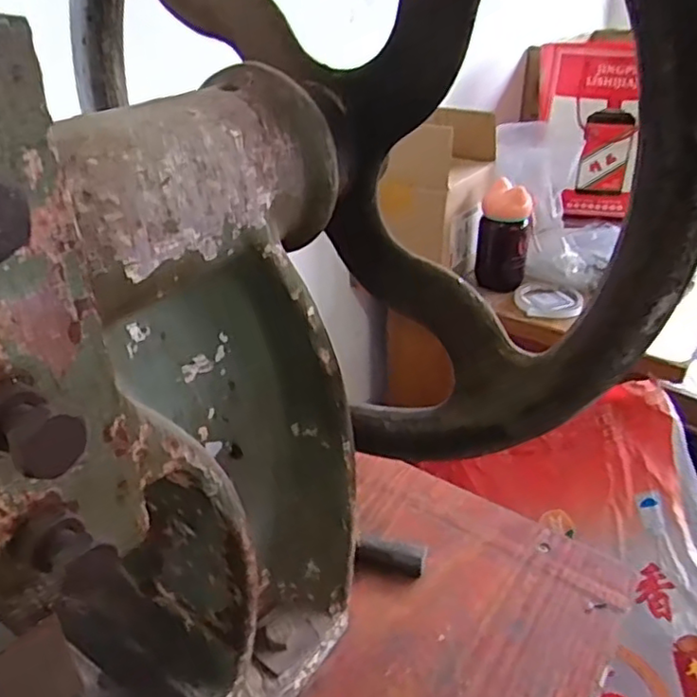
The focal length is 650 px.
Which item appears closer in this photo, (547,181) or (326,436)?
(326,436)

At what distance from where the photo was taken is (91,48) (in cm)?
44.4

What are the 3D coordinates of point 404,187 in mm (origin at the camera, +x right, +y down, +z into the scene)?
(76, -215, 866)

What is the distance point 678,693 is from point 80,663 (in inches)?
27.24

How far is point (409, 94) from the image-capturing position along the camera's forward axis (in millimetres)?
327

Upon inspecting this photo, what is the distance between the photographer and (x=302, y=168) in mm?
312

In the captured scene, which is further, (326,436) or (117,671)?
(326,436)

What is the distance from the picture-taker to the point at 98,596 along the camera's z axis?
0.391 m

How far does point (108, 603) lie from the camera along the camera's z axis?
1.265 ft

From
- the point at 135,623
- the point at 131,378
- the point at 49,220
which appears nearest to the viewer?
the point at 49,220

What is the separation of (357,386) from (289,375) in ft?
2.586

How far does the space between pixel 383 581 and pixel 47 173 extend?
0.418m

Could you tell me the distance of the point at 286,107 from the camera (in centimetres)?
30.7

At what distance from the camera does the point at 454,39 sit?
306mm

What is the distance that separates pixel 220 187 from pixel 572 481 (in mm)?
640

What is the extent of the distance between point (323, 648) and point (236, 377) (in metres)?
0.203

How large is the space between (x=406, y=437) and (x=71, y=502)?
26.6 centimetres

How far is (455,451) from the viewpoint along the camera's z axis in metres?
0.407

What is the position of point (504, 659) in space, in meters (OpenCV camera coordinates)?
(0.106, 0.212, 0.441)

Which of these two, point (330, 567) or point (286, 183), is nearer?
point (286, 183)

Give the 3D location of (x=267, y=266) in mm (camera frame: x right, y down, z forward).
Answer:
(-39, -40, 314)

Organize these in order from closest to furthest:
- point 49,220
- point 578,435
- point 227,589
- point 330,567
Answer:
1. point 49,220
2. point 227,589
3. point 330,567
4. point 578,435

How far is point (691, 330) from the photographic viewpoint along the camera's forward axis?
1034 mm
